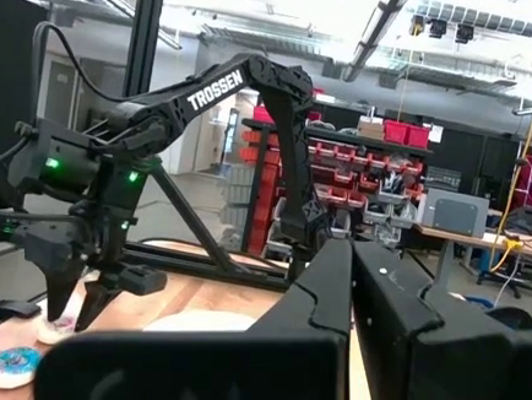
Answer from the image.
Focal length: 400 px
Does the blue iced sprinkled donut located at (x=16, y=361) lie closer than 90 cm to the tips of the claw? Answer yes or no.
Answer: yes
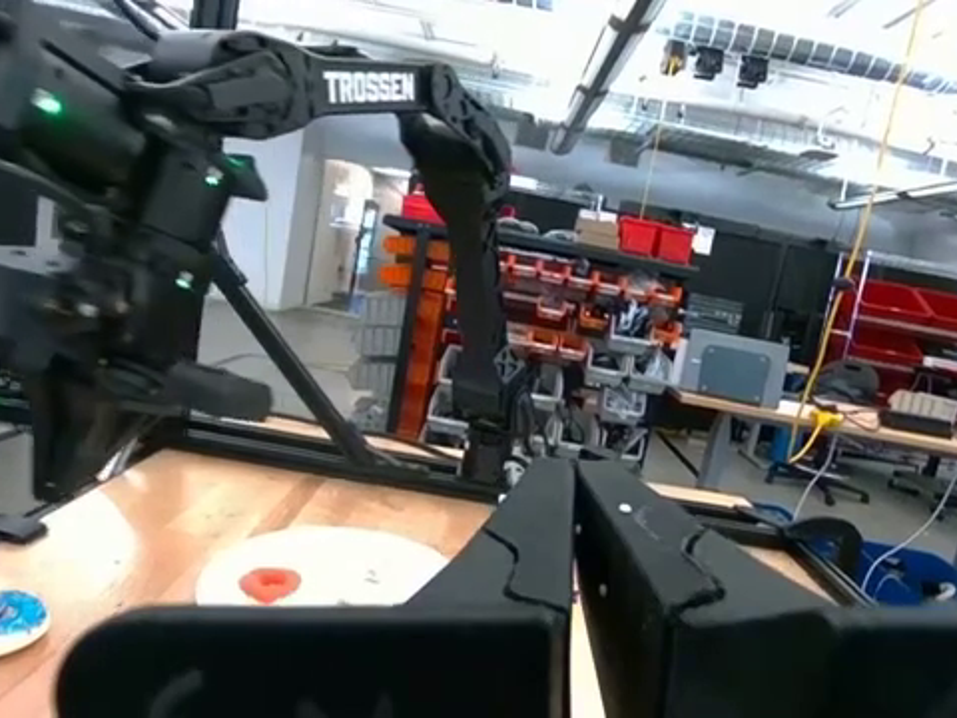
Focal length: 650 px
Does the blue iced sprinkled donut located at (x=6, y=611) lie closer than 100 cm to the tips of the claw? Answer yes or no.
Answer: yes
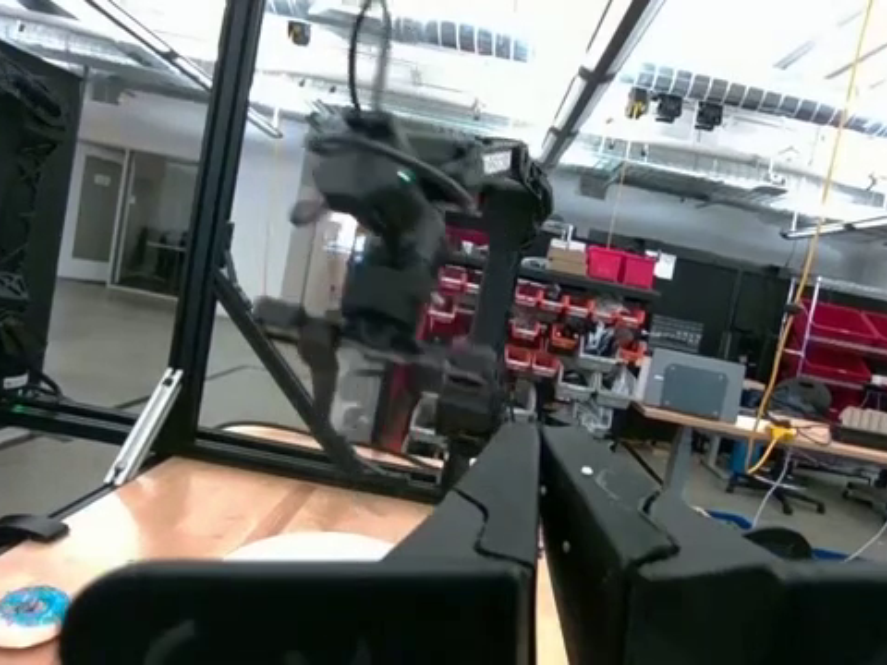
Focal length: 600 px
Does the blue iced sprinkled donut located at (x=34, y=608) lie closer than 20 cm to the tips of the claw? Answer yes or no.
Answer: no
